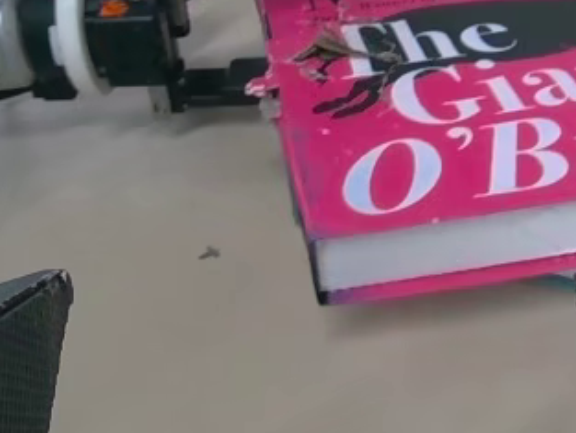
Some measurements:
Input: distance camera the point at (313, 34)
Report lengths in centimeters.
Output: Depth: 30.7 centimeters.
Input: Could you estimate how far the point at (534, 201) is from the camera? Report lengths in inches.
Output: The depth is 8.5 inches.
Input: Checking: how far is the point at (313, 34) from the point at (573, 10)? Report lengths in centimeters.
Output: roughly 10.6 centimeters
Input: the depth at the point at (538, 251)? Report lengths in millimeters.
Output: 231 millimeters or so.
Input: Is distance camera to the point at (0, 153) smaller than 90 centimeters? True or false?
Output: True.
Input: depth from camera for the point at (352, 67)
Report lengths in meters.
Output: About 0.284 meters from the camera.
